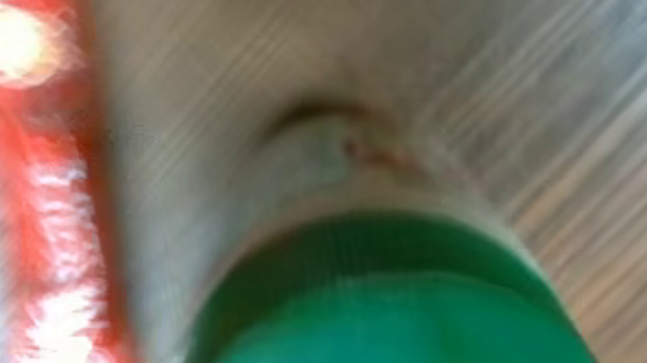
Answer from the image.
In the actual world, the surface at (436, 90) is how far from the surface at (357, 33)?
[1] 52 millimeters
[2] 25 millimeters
2
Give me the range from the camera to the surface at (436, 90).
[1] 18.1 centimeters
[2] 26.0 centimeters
1
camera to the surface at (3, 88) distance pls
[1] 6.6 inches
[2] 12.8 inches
1
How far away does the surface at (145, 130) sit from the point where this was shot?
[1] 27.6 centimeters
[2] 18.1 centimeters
2
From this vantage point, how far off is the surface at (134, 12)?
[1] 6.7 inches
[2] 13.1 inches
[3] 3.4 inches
1
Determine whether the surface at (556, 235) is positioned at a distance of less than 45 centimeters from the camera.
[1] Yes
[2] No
1
